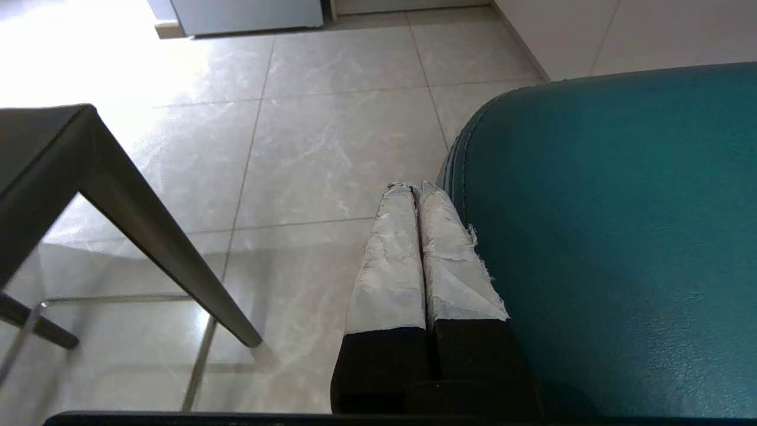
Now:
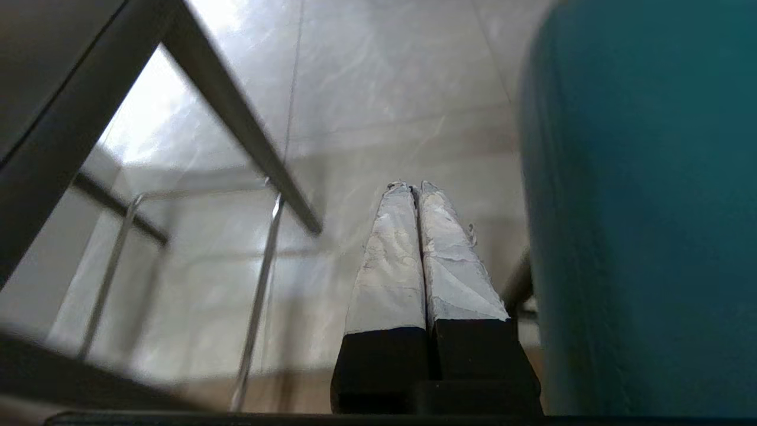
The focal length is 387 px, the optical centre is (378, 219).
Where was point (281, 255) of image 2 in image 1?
[213, 369]
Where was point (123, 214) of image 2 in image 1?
[21, 320]
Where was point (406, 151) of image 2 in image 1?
[358, 253]
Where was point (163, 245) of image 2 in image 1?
[70, 350]
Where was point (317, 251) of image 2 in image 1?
[253, 366]
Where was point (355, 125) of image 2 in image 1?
[307, 218]
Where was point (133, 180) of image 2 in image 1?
[47, 263]
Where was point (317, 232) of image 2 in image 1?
[255, 344]
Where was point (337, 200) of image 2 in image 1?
[282, 305]
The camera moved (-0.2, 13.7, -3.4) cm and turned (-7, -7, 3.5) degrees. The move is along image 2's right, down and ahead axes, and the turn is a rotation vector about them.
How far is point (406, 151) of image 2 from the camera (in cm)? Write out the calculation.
Match in image 1: (358, 253)
Lens distortion: small
With the camera's turn undone = (358, 253) rotated by (7, 7, -3.5) degrees = (406, 205)
Disparity in y = 205 - 151 = 54 px
Pixels from centre = 205 - 219 = -14 px
Depth = (focal length · move down - pixels from centre · move ahead) / disparity = (387 · 13.7 - (-14) · (-3.4)) / 54 = (5301.9 - 47.6) / 54 = 5254.3 / 54 = 97.3 cm
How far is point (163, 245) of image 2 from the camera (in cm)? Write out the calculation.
Match in image 1: (70, 350)
Lens distortion: small
With the camera's turn undone = (70, 350) rotated by (7, 7, -3.5) degrees = (155, 306)
Disparity in y = 306 - 245 = 61 px
Pixels from centre = 306 - 219 = 87 px
Depth = (focal length · move down - pixels from centre · move ahead) / disparity = (387 · 13.7 - 87 · (-3.4)) / 61 = (5301.9 - (-295.8)) / 61 = 5597.7 / 61 = 91.8 cm
